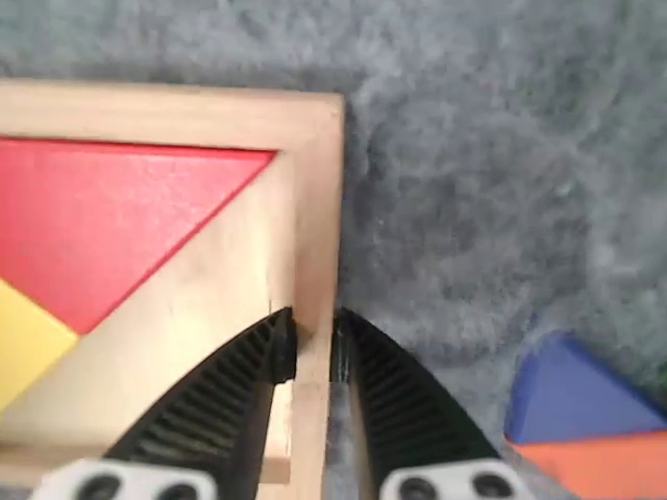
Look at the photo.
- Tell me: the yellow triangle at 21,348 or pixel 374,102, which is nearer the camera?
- Depth-wise, of the yellow triangle at 21,348 and pixel 374,102, the nearer is pixel 374,102.
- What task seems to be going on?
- A gripper seems to be working on a wooden shape puzzle.
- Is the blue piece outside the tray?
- Yes, the blue piece is outside the tray.
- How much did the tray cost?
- Can't tell from the photo.
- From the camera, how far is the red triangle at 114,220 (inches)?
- The red triangle at 114,220 appears at a camera distance of 4.1 in.
